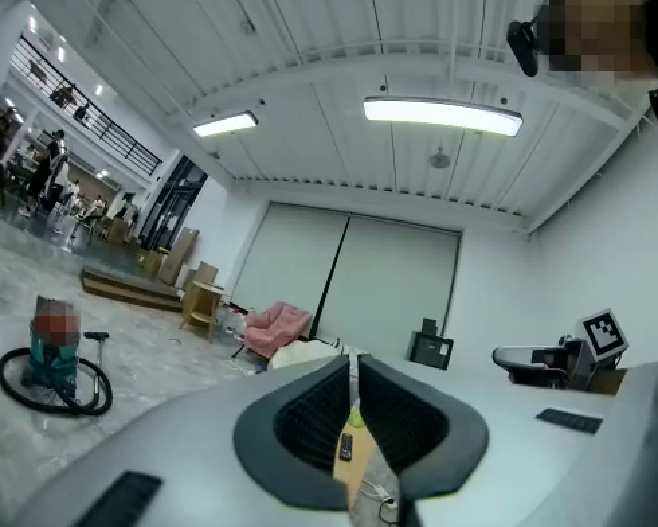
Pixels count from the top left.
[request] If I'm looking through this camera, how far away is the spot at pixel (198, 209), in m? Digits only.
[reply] 4.391
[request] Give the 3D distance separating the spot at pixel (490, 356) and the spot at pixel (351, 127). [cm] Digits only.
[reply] 310.6
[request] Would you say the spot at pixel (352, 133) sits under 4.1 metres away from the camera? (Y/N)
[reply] Y.
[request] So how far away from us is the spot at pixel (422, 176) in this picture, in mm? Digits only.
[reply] 2287
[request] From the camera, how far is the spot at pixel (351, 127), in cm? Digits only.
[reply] 193.9
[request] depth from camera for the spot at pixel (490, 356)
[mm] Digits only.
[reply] 1862
